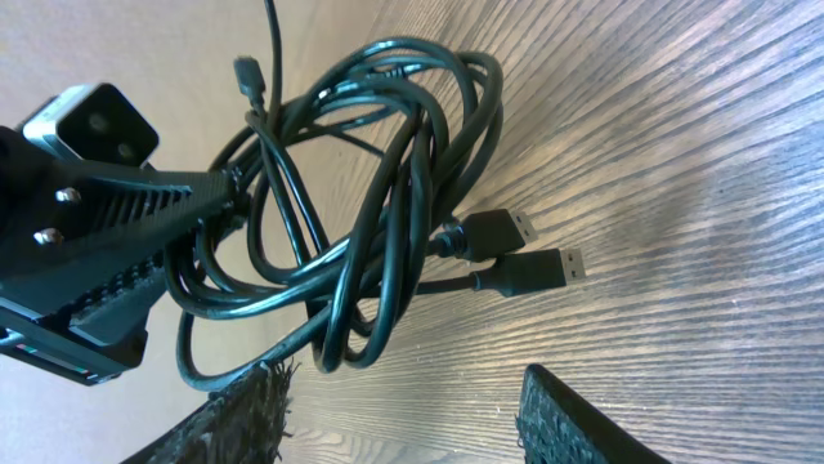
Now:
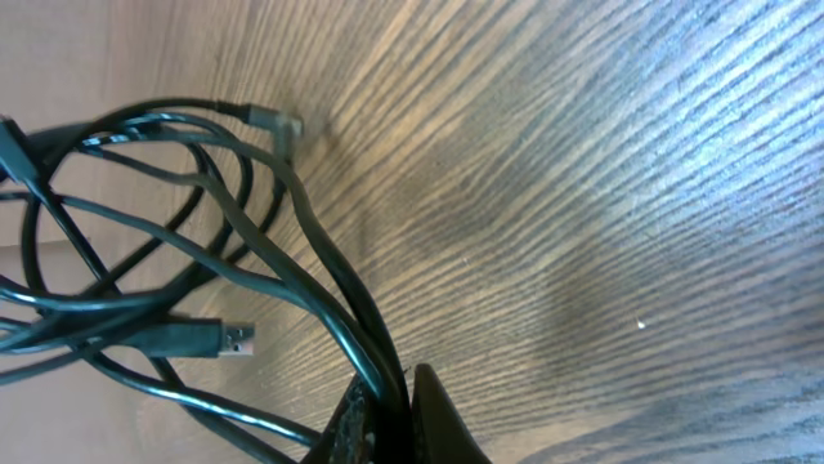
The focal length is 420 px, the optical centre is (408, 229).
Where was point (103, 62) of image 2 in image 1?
[306, 32]
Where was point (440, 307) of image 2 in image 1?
[678, 342]
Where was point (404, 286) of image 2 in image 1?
[631, 309]
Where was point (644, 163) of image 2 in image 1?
out of view
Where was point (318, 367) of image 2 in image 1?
[490, 360]
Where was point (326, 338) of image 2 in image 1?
[508, 335]
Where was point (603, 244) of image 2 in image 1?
out of view
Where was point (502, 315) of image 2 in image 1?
[776, 374]
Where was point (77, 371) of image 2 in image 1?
hidden
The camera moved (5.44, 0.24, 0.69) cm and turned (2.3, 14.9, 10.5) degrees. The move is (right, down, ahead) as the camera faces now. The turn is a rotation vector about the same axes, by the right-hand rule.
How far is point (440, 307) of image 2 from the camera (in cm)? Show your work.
Same point in image 1: (678, 342)
Lens distortion: small
With the camera's turn undone = (678, 342) rotated by (-2.3, -14.9, -10.5) degrees = (560, 309)
Disparity in x = 560 - 440 = 120 px
Pixels from centre = 560 - 408 = 152 px
Depth = (focal length · move right - pixels from centre · move ahead) / disparity = (420 · 5.44 - 152 · 0.69) / 120 = (2284.8 - 104.88) / 120 = 2179.92 / 120 = 18.2 cm
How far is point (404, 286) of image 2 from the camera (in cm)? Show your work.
Same point in image 1: (631, 309)
Lens distortion: small
With the camera's turn undone = (631, 309) rotated by (-2.3, -14.9, -10.5) degrees = (518, 289)
Disparity in x = 518 - 404 = 114 px
Pixels from centre = 518 - 408 = 110 px
Depth = (focal length · move right - pixels from centre · move ahead) / disparity = (420 · 5.44 - 110 · 0.69) / 114 = (2284.8 - 75.9) / 114 = 2208.9 / 114 = 19.4 cm
